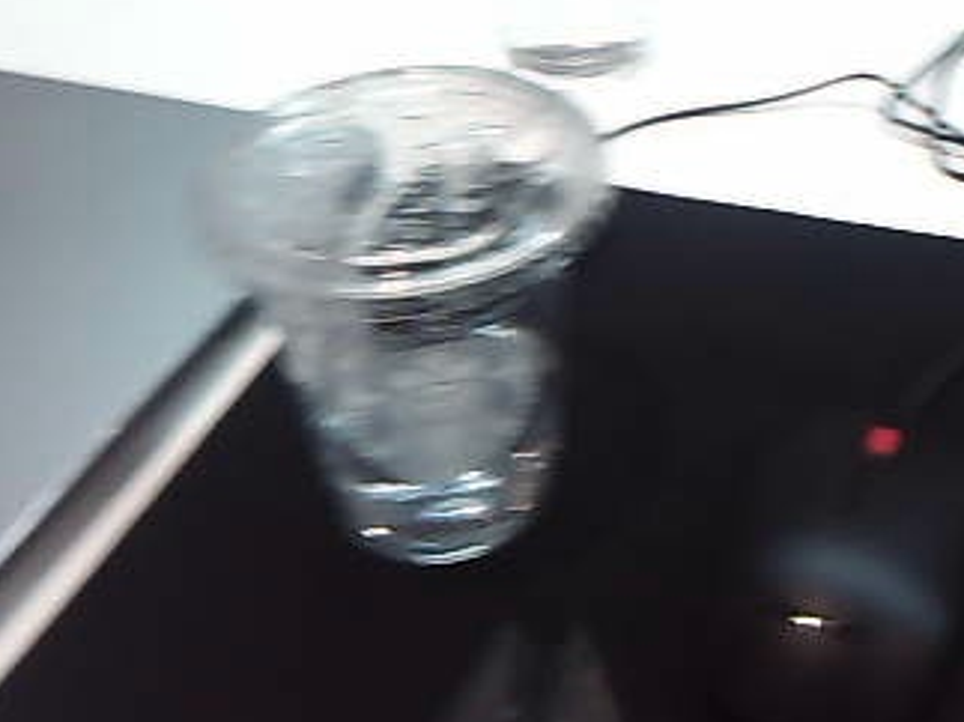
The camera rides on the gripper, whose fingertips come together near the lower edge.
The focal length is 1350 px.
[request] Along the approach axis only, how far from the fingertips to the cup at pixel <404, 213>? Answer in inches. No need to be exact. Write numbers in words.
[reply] seven inches
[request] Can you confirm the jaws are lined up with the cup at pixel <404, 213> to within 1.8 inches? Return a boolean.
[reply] false
